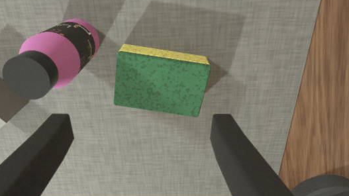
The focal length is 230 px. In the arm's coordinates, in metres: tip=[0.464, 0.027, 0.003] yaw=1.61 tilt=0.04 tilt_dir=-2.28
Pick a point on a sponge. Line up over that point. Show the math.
Sponge: pixel (160, 80)
Spot straight below the gripper: (151, 66)
Error right in the picture ≈ 0.008 m
Error up in the picture ≈ -0.013 m
Picture right, in the arm's axes = (cos(yaw), sin(yaw)) = (cos(1.61), sin(1.61)) = (-0.039, 0.999)
Picture up, in the arm's axes = (-sin(yaw), cos(yaw)) = (-0.999, -0.039)
Move = error right × picture right + error up × picture up = 0.008 × (-0.039, 0.999) + (-0.013) × (-0.999, -0.039) = (0.013, 0.008) m
Target = tip + move = (0.464, 0.027) + (0.013, 0.008) = (0.477, 0.035) m
Length of the move = √(0.013² + 0.008²) = 0.015 m
Lined up to begin with (within 0.02 m)? 0.015 < 0.02, so yes
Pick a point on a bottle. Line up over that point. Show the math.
Bottle: pixel (51, 59)
Spot straight below the gripper: (151, 66)
Error right in the picture ≈ -0.063 m
Error up in the picture ≈ 0.025 m
Picture right, in the arm's axes = (cos(yaw), sin(yaw)) = (cos(1.61), sin(1.61)) = (-0.039, 0.999)
Picture up, in the arm's axes = (-sin(yaw), cos(yaw)) = (-0.999, -0.039)
Move = error right × picture right + error up × picture up = -0.063 × (-0.039, 0.999) + 0.025 × (-0.999, -0.039) = (-0.023, -0.064) m
Target = tip + move = (0.464, 0.027) + (-0.023, -0.064) = (0.441, -0.037) m
Length of the move = √((-0.023)² + (-0.064)²) = 0.068 m
Lined up to begin with (within 0.02 m)? 0.068 ≥ 0.02, so no
